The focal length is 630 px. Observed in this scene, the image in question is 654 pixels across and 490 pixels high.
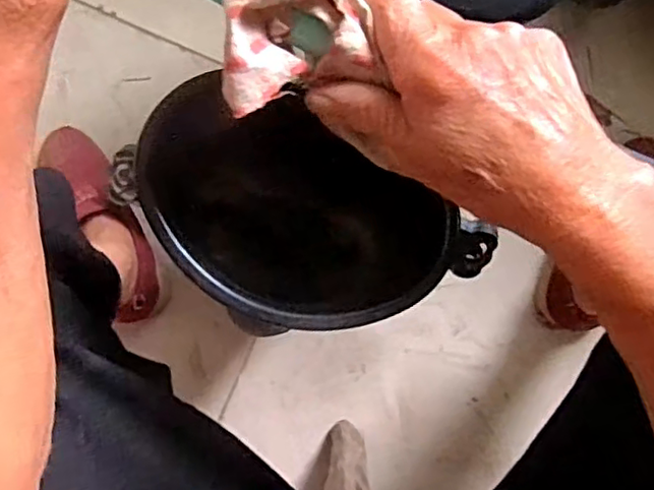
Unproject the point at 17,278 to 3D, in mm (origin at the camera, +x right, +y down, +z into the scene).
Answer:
(-129, 12, 263)

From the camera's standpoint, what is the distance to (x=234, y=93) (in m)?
0.239

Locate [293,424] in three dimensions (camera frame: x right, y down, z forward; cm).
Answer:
(-3.8, 19.0, 73.1)

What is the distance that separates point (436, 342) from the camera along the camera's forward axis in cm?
74.3

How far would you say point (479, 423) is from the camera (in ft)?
2.430

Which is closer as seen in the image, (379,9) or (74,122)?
(379,9)

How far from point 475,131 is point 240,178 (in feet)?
0.669

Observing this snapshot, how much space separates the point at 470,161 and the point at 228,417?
21.34 inches

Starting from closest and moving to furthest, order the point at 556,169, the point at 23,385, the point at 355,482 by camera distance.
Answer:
1. the point at 556,169
2. the point at 23,385
3. the point at 355,482

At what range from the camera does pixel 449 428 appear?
2.420 ft

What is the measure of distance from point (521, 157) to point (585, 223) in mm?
35

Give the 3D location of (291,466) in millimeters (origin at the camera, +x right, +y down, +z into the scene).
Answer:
(-40, 232, 726)

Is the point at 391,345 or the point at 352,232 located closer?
the point at 352,232

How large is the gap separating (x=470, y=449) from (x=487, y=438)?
0.89 inches

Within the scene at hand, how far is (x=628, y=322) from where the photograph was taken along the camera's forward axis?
0.872 feet

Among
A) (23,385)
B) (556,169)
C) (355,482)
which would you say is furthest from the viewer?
(355,482)

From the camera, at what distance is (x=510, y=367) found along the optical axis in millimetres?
746

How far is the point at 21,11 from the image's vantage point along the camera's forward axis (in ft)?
0.754

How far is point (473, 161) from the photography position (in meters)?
0.247

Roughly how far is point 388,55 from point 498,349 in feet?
1.818

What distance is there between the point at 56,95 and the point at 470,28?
2.058 ft

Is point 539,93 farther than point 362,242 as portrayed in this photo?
No

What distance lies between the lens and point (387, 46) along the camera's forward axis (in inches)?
9.92
